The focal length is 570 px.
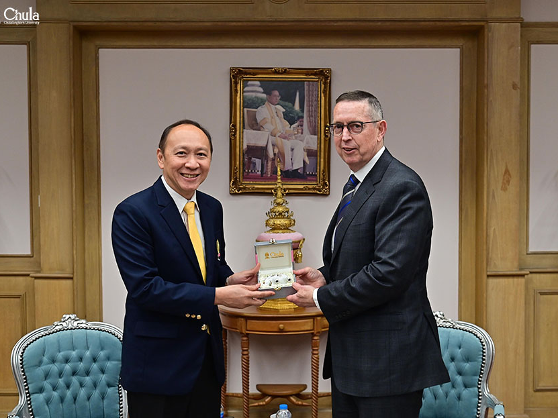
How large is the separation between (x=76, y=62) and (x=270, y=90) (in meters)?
1.36

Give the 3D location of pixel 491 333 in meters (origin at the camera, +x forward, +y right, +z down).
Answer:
(3.91, 1.47, 0.86)

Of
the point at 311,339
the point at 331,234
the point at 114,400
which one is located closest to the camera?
the point at 331,234

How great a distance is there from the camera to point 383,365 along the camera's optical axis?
6.83 ft

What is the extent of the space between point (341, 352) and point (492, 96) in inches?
96.0

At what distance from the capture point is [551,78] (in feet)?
13.3

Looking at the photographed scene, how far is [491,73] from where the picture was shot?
12.6ft

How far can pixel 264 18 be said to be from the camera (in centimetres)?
388

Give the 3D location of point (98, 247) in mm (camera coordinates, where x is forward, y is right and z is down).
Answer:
(4133, -1312, 283)

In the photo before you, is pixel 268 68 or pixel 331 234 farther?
pixel 268 68

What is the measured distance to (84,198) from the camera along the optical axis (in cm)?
410

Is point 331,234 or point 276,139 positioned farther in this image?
point 276,139

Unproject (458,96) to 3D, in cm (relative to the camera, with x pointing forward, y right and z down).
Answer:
(406, 129, -81)

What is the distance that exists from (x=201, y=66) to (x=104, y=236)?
142 centimetres

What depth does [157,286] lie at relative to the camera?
82.9 inches

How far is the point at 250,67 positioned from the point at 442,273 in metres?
2.04

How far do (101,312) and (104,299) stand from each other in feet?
0.31

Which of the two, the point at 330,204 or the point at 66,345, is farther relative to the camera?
the point at 330,204

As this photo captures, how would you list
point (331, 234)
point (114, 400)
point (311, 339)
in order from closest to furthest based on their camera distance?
point (331, 234) → point (114, 400) → point (311, 339)

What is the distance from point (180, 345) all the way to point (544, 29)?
344 cm

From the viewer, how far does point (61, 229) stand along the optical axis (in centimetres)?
393

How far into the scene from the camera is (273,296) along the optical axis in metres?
2.43

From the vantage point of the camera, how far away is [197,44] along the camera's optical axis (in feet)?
13.3
